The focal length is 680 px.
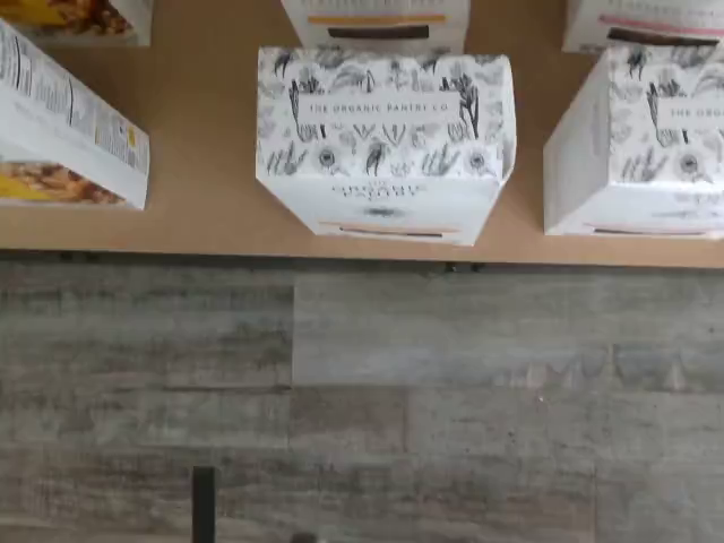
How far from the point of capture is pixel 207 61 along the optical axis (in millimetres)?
527

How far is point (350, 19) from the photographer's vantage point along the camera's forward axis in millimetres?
457

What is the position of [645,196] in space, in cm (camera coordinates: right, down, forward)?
(13.4, -4.3, 33.6)

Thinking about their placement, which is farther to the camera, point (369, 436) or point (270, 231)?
point (369, 436)

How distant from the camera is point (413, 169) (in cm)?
32.2

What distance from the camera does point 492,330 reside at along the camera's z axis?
0.56 metres

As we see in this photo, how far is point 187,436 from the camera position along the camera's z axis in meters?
0.57

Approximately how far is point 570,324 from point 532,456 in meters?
0.11

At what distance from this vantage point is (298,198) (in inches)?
14.83

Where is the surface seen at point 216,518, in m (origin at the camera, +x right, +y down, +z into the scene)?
(-0.128, 0.193, 0.566)

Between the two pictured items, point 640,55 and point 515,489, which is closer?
point 640,55

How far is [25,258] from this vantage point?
59.9 cm

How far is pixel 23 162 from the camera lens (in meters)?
0.39

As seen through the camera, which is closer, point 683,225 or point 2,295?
point 683,225

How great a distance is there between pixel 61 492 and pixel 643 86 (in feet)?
1.77

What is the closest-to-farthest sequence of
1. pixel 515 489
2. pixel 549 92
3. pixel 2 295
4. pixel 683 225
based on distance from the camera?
pixel 683 225 → pixel 549 92 → pixel 515 489 → pixel 2 295

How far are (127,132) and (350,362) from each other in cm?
24.7

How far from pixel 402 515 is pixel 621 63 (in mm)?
383

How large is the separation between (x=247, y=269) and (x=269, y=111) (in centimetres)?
27.3

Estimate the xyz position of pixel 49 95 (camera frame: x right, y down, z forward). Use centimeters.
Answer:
(-17.8, -10.4, 38.0)

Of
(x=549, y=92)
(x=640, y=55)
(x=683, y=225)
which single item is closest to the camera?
(x=640, y=55)

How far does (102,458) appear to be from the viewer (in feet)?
1.90

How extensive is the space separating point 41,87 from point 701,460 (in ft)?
1.73
